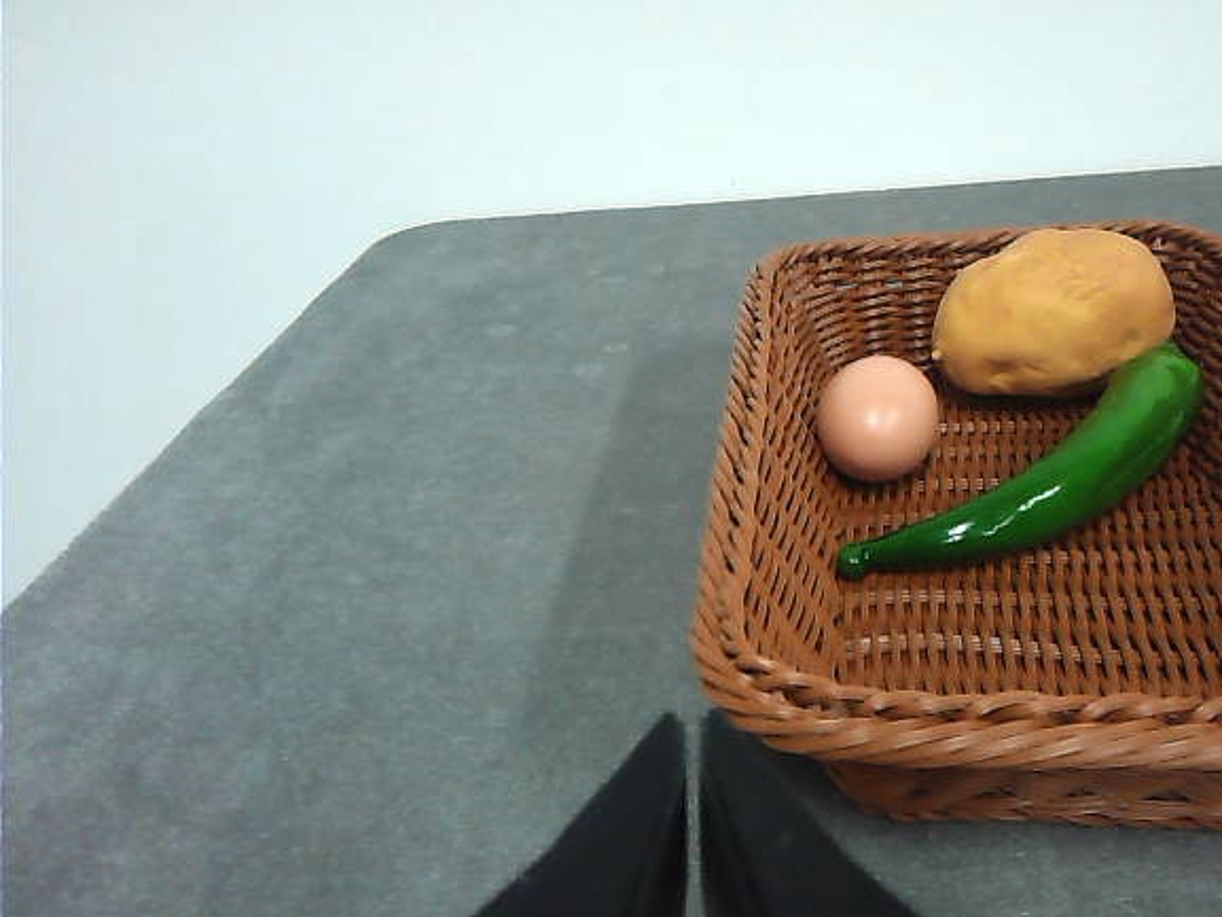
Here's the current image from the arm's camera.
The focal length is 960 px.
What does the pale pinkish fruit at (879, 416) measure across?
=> 4.4 centimetres
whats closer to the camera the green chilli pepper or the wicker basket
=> the wicker basket
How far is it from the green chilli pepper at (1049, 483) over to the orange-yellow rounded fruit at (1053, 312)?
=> 8.2 centimetres
